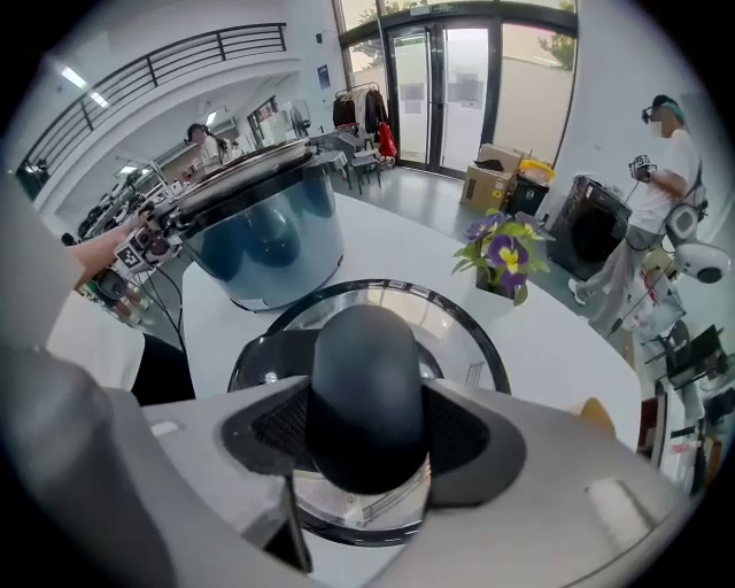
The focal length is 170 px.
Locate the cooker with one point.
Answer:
(263, 224)

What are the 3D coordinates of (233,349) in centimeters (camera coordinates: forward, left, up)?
(26.3, 24.0, -9.9)

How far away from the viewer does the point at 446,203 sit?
6.535ft

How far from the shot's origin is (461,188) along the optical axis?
223.7 centimetres

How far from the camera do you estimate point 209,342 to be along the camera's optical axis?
0.28 metres

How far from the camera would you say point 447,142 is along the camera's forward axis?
210.0 centimetres

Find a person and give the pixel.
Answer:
(655, 207)

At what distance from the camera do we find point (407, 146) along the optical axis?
2590 mm

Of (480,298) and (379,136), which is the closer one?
(480,298)

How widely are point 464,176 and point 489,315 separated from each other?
3.20 m

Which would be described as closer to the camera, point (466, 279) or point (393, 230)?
point (466, 279)

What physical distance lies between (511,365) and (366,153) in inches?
125.18

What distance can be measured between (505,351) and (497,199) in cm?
220.1

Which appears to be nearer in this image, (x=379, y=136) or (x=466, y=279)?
(x=466, y=279)

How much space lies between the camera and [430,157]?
2.47 m

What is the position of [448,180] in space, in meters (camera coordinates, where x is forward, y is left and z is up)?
(2.434, -1.376, 1.910)

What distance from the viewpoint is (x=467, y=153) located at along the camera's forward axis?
2.01 metres

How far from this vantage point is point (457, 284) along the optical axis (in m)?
0.30

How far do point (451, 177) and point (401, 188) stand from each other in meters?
1.05
